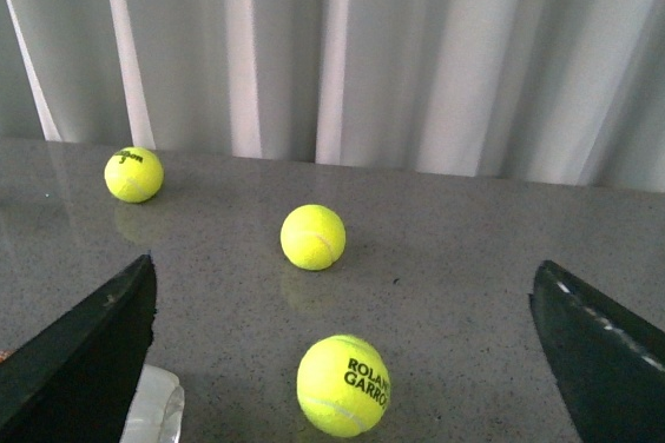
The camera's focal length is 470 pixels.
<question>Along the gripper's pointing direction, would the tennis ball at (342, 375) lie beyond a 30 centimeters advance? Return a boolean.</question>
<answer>False</answer>
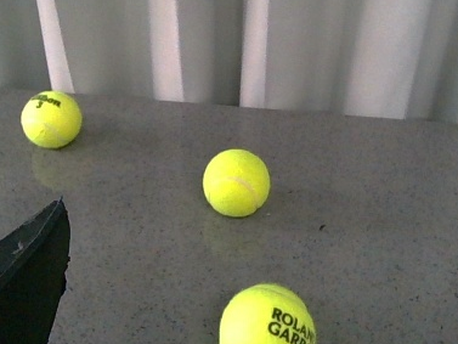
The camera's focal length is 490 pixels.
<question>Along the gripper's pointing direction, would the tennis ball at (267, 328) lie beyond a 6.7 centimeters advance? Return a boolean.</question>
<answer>True</answer>
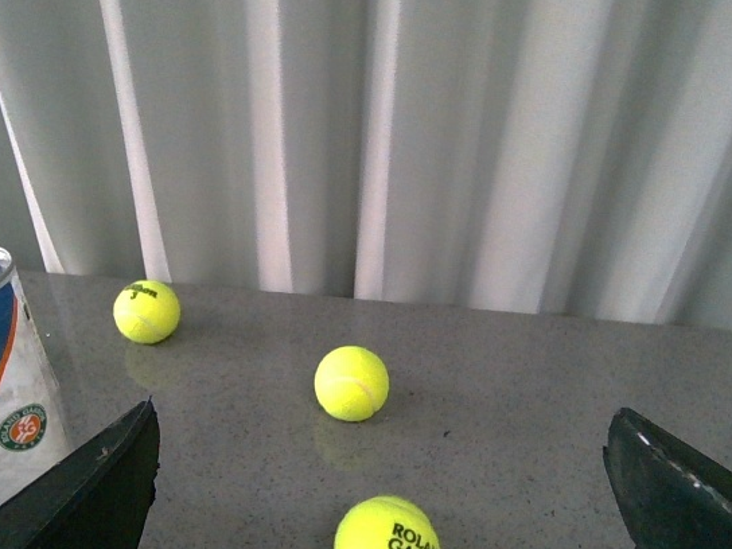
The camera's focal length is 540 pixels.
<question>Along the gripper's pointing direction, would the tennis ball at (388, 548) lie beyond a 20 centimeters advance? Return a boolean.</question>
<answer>False</answer>
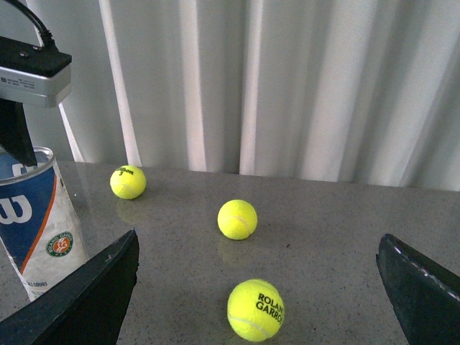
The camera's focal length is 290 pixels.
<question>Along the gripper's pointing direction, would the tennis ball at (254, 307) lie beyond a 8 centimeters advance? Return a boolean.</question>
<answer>True</answer>
